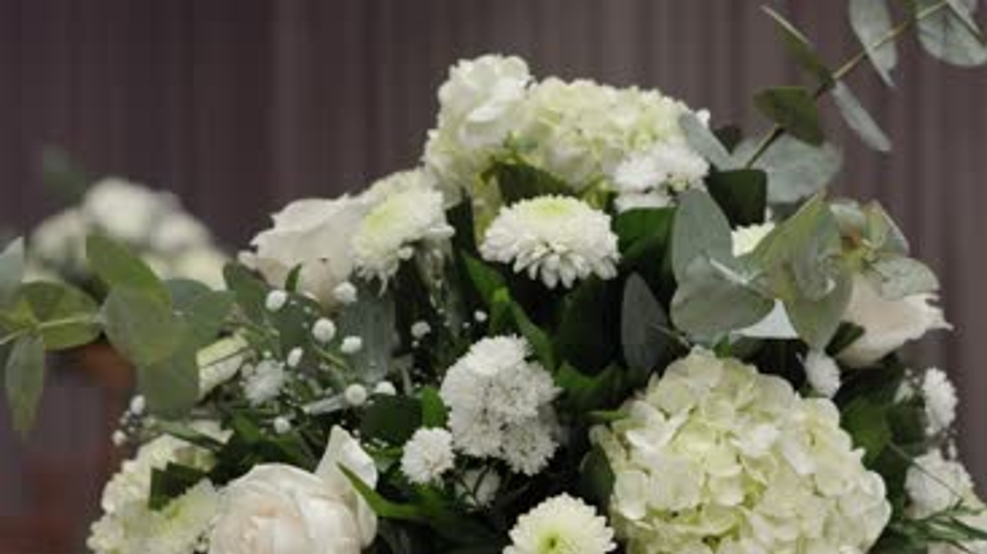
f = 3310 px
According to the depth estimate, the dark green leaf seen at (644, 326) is 179 cm from the camera.
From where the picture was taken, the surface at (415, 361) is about 188 cm away.
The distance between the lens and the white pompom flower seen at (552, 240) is 179 cm.
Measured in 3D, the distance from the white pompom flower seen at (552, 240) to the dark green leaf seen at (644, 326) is 7 cm.
